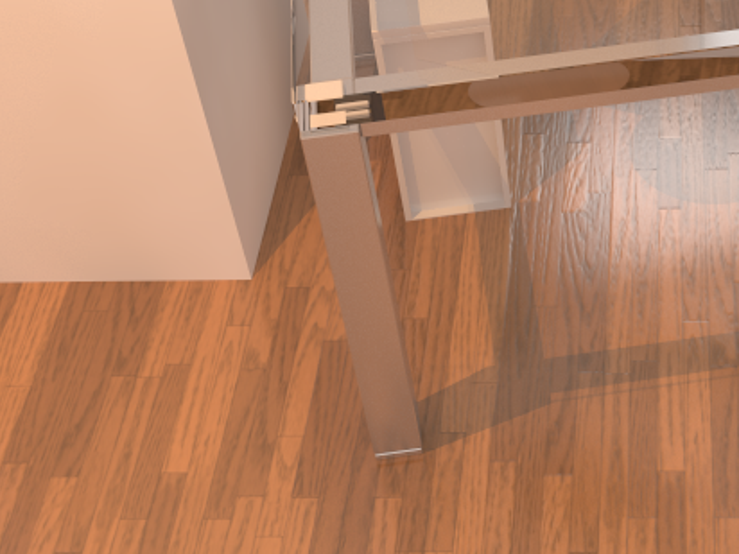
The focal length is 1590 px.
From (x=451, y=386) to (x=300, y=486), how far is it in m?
0.30

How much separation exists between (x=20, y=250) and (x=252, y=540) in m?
0.76

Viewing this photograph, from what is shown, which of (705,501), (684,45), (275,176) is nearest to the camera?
(684,45)

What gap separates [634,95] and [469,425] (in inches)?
28.8

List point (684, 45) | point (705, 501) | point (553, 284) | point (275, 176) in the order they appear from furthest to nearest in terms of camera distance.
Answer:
point (275, 176) > point (553, 284) > point (705, 501) > point (684, 45)

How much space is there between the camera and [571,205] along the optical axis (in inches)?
116

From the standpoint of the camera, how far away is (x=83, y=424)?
2747 mm

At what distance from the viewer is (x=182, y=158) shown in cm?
273

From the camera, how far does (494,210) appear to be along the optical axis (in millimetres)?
2961

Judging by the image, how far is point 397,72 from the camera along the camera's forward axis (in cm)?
208

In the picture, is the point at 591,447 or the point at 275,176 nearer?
the point at 591,447

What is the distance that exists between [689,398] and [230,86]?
3.13 ft

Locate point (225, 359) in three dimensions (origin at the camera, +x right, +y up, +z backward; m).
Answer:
(-0.24, -0.14, -2.80)

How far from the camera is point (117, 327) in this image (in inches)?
114

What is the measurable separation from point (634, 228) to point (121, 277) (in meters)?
0.93

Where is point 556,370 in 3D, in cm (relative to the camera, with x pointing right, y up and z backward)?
(32, -16, -267)

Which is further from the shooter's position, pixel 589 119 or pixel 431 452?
pixel 589 119

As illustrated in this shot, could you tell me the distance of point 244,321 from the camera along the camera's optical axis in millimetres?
2856

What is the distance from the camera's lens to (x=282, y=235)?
9.83 ft

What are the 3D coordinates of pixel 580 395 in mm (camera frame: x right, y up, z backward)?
(348, -197, -2622)

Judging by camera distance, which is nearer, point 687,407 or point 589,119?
point 687,407

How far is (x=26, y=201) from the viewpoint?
2855mm

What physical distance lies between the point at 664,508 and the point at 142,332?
988 mm
